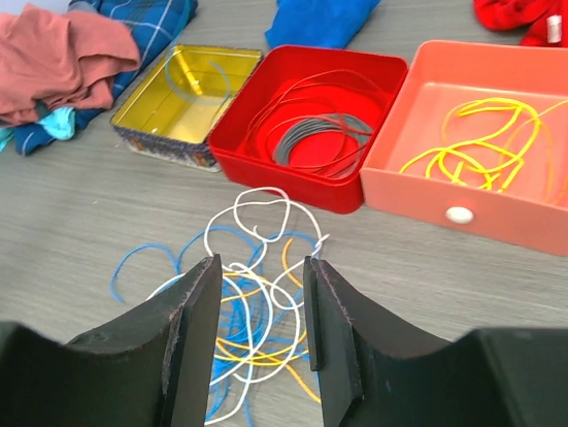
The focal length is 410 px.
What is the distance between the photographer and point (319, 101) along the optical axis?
0.53 metres

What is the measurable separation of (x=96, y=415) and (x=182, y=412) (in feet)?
0.13

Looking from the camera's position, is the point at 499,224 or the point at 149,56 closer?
the point at 499,224

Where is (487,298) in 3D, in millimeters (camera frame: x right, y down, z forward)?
(176, 74, 352)

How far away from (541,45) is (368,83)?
0.19 meters

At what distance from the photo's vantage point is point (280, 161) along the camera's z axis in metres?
0.48

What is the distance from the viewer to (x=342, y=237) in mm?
419

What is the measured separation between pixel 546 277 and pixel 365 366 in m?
0.36

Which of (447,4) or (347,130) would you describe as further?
(447,4)

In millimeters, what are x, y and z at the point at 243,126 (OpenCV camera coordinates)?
(-52, -112, 519)

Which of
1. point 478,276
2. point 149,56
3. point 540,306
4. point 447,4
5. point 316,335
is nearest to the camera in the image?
point 316,335

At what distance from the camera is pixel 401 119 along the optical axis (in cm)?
45.5

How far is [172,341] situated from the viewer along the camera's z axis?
0.08 metres

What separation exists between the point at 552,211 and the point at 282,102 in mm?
341

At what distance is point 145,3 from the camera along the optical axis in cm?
72.2

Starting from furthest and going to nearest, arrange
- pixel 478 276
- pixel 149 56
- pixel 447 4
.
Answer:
pixel 149 56
pixel 447 4
pixel 478 276

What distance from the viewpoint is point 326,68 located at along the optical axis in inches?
20.53

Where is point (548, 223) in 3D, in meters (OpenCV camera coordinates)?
(0.211, 0.008, 0.326)

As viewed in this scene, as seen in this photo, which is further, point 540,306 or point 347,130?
point 347,130

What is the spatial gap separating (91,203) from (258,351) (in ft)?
1.07

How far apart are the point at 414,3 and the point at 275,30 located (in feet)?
0.68

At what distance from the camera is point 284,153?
488 millimetres

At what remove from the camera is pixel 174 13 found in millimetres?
707
